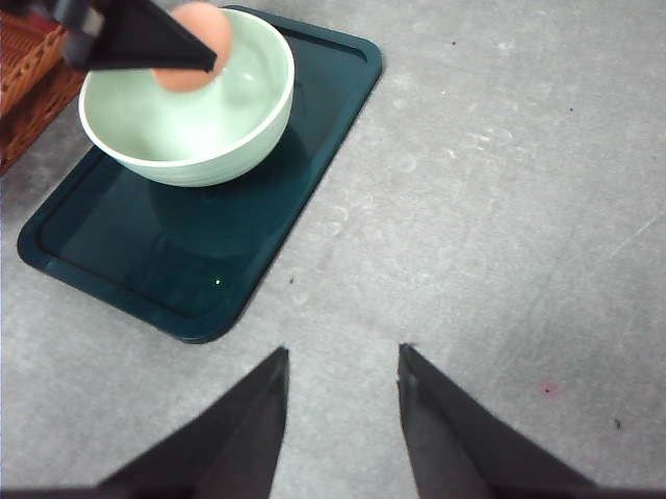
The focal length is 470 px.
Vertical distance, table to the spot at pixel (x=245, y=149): 2 in
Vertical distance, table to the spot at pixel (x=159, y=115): 1 in
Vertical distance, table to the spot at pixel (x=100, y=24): 5 in
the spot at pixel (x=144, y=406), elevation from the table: 0 in
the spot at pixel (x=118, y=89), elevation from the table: 2 in
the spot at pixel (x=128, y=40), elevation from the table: 4 in
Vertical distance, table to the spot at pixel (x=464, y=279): 0 in
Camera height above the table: 11 in
